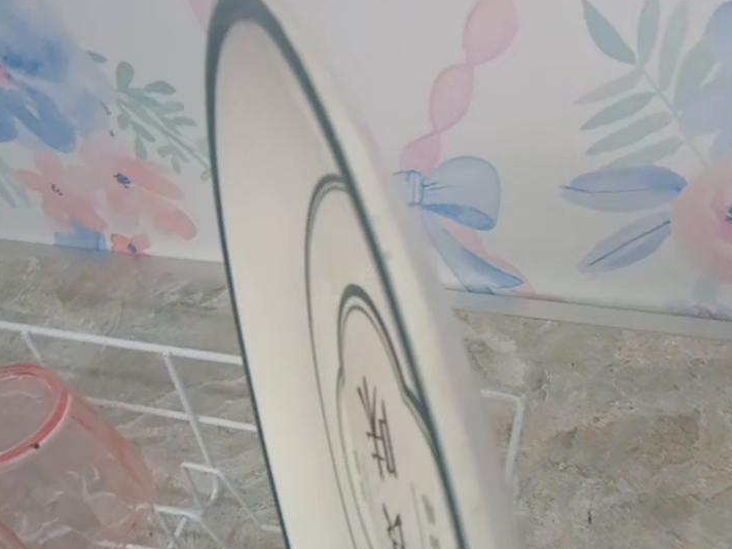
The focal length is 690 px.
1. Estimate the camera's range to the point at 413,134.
Relative to the camera, the point at 413,134 sits at a depth of 0.521 m.
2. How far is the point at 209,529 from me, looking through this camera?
The point at 209,529 is at a depth of 0.460 m.
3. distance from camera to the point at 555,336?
The point at 555,336 appears at a camera distance of 0.519 m.
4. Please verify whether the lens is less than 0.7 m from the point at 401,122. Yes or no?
Yes.
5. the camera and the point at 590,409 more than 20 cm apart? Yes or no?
Yes.
